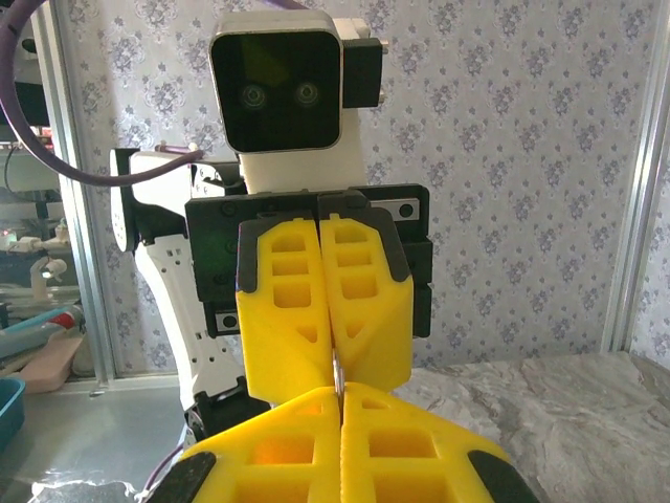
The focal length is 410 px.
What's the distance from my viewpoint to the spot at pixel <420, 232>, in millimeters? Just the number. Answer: 181
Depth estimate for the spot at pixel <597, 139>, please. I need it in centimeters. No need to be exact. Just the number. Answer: 76
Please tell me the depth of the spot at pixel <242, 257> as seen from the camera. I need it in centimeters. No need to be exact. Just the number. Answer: 13
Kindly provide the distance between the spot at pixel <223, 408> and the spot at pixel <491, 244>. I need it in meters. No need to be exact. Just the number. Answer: 0.58
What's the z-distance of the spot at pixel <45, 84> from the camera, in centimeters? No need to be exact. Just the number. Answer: 61
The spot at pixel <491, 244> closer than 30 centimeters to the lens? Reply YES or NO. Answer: NO
